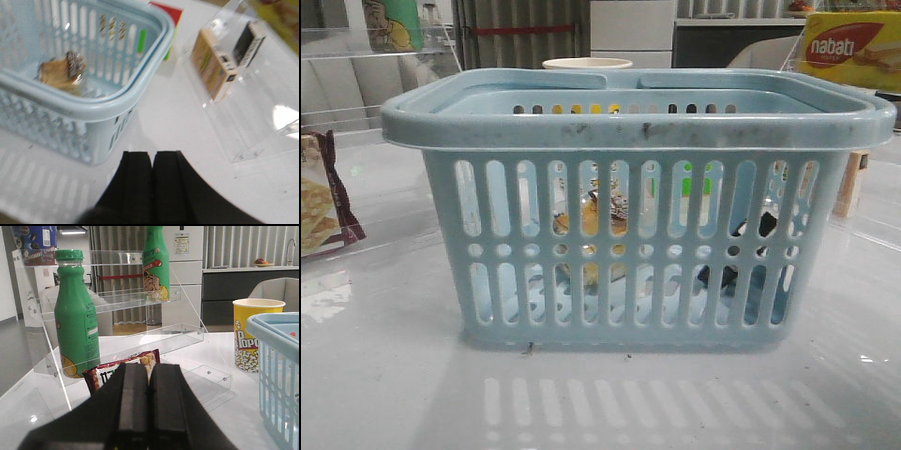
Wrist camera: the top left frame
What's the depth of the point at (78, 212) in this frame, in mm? 335 mm, roughly.
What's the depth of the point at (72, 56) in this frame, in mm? 444 mm, roughly.
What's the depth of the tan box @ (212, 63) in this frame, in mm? 497 mm, roughly.
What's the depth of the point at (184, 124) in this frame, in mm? 468 mm, roughly.
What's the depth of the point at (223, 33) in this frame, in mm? 540 mm, roughly.
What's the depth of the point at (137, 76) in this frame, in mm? 266 mm, roughly.
